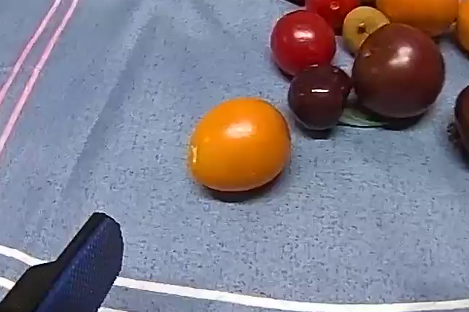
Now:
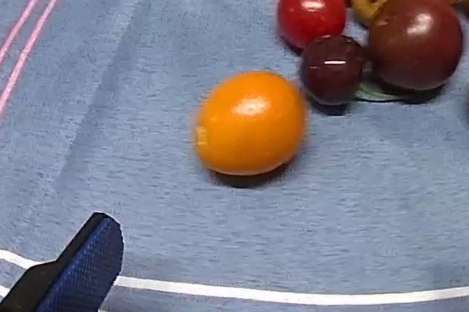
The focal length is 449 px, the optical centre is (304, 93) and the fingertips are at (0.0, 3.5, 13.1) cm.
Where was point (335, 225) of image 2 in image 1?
[313, 240]
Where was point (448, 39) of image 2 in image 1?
[429, 70]
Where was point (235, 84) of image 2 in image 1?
[228, 108]
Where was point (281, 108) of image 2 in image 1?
[267, 131]
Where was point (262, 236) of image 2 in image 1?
[247, 247]
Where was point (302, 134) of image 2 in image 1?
[288, 155]
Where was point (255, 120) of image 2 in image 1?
[244, 142]
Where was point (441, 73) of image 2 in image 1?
[421, 102]
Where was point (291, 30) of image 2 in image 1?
[283, 58]
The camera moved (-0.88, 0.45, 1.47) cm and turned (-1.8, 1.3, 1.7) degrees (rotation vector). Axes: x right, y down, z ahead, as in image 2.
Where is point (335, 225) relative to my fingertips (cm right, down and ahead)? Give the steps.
Match in image 1: (313, 240)
Lens distortion: small
With the camera's turn undone = (313, 240) rotated by (1.8, -1.3, -1.7) degrees = (307, 224)
Shift in x = 307 - 335 = -28 px
Pixels from centre = 307 - 304 = 3 px
Depth = (focal length · move right - pixels from centre · move ahead) / shift = (449 · (-0.88) - 3 · 1.47) / (-28) = (-395.12 - 4.41) / (-28) = -399.53 / (-28) = 14.3 cm
Right of the camera = (x - centre x) · depth / focal length = (335 - 304) · 14.3 / 449 = 1.0 cm
Down from the camera = (y - centre y) · depth / focal length = (225 - 93) · 14.3 / 449 = 4.2 cm
From the fingertips = (right, down, depth) - fingertips = (1.0, 4.2, 14.3) - (0.0, 3.5, 13.1) = (1.0, 0.7, 1.2) cm
Between the fingers? maybe
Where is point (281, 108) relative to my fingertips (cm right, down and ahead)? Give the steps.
Match in image 1: (267, 131)
Lens distortion: small
With the camera's turn undone = (267, 131) rotated by (1.8, -1.3, -1.7) degrees = (258, 118)
Shift in x = 258 - 281 = -23 px
Pixels from centre = 258 - 304 = -46 px
Depth = (focal length · move right - pixels from centre · move ahead) / shift = (449 · (-0.88) - (-46) · 1.47) / (-23) = (-395.12 - (-67.62)) / (-23) = -327.5 / (-23) = 14.2 cm
Right of the camera = (x - centre x) · depth / focal length = (281 - 304) · 14.2 / 449 = -0.7 cm
Down from the camera = (y - centre y) · depth / focal length = (108 - 93) · 14.2 / 449 = 0.5 cm
From the fingertips = (right, down, depth) - fingertips = (-0.7, 0.5, 14.2) - (0.0, 3.5, 13.1) = (-0.7, -3.0, 1.1) cm
Between the fingers? no
